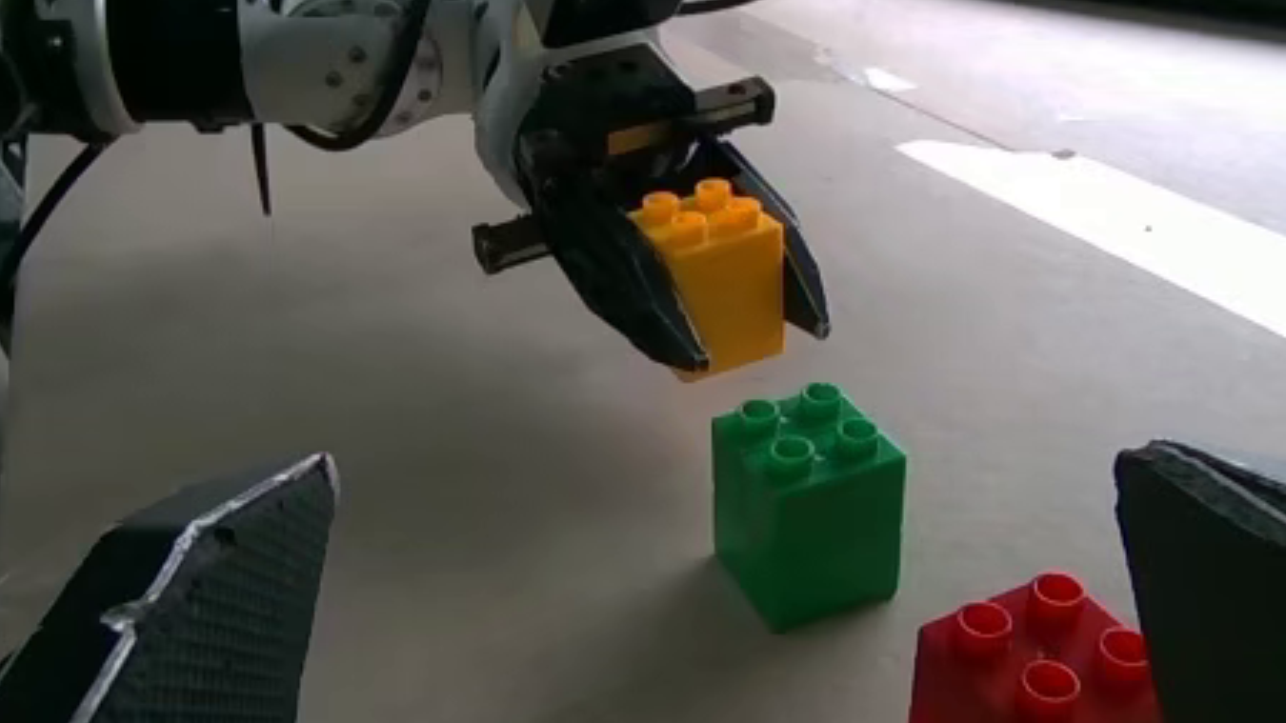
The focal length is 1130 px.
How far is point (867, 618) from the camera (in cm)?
24.3
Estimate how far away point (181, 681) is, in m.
0.071
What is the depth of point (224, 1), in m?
0.348
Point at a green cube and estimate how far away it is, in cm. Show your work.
Position in the image: (804, 467)
Edge pixels: (805, 387), (814, 618)
Size in pixels = √((814 - 805)² + (618 - 387)²) = 231 px
Real size ≈ 5.0 cm
Distance from the camera = focal length × real size / size in pixels = 1130 × 5.0 / 231 = 24.5 cm
